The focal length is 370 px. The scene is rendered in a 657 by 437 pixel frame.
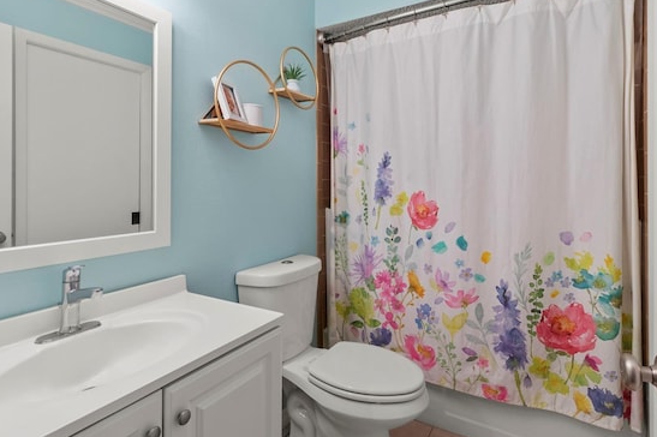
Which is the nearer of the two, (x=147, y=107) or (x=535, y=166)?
(x=147, y=107)

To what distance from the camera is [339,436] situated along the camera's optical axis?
1.46m

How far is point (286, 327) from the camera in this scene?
5.18 feet

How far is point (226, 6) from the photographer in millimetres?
1492

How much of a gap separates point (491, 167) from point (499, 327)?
0.71 metres

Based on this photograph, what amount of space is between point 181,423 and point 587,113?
1718mm

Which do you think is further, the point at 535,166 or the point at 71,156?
the point at 535,166

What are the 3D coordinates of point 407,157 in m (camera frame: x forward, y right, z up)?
(1.83, 0.40, 0.31)

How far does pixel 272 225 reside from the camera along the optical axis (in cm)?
178

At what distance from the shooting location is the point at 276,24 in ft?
5.76

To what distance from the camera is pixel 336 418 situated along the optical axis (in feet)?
4.57

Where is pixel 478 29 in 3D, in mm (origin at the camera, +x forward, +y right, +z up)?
(1608, 675, 850)

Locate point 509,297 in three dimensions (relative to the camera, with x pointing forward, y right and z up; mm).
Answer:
(1612, 795, -342)

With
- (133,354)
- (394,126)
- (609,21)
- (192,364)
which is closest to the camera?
(192,364)

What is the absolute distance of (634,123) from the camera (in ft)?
4.52

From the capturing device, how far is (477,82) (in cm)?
163

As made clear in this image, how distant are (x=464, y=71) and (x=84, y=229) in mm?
1613

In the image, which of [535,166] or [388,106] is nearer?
[535,166]

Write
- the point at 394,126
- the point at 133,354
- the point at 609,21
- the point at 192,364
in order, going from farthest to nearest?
the point at 394,126
the point at 609,21
the point at 133,354
the point at 192,364

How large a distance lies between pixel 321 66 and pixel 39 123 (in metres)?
1.46

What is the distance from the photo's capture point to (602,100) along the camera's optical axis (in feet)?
4.60

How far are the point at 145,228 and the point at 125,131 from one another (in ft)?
1.06

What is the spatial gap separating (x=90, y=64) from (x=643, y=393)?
223cm
